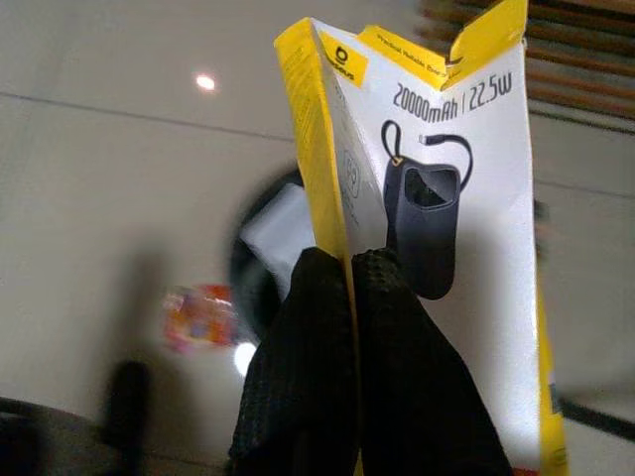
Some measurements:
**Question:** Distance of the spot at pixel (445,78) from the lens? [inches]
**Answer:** around 6.1in

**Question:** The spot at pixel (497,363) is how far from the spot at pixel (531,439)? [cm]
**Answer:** around 2.0cm

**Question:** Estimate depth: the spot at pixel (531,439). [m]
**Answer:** around 0.106m

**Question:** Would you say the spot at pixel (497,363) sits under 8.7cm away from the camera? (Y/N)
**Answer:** N

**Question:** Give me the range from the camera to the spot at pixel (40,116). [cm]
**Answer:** around 74.7cm

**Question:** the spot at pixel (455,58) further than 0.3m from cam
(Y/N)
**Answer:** N

